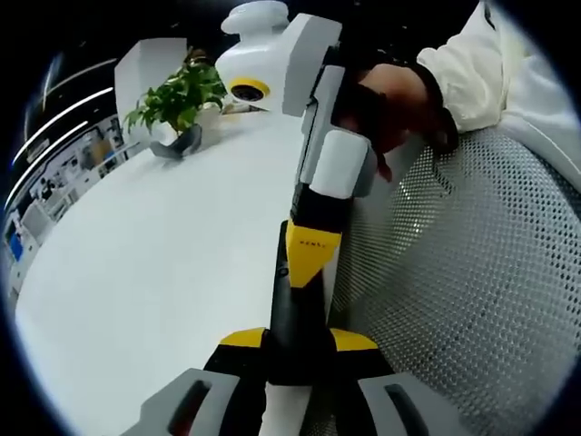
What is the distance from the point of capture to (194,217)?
0.750 ft

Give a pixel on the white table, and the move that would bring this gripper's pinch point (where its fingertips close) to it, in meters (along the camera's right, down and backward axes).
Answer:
[154, 254], offset (-0.170, -0.025, -0.054)

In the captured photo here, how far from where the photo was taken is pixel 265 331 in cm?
10.1

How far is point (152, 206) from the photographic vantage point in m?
0.261

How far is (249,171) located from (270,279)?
24.0cm

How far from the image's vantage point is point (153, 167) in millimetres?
438

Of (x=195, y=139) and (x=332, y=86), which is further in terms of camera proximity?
(x=195, y=139)

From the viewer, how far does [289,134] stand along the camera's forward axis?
1.769ft

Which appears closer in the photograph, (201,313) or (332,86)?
(332,86)

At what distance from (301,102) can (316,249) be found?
9.5cm

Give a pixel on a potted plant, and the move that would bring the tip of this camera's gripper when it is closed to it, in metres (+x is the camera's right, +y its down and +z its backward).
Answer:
(182, 95), offset (-0.341, -0.450, -0.242)

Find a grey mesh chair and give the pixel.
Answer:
[472, 272]

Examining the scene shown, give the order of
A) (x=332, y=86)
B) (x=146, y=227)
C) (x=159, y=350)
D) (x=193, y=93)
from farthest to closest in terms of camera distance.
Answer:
(x=193, y=93)
(x=146, y=227)
(x=159, y=350)
(x=332, y=86)

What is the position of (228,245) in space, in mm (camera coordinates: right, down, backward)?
(-75, 13, -190)

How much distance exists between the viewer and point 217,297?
0.144m

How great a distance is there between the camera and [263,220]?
220 mm

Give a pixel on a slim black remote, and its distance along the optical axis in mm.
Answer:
(292, 314), 112 mm

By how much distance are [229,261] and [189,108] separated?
528 mm

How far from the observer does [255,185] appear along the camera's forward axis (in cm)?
28.4

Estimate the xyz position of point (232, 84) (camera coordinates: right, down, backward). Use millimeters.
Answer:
(-41, -91, -85)

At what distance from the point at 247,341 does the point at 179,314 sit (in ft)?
0.285
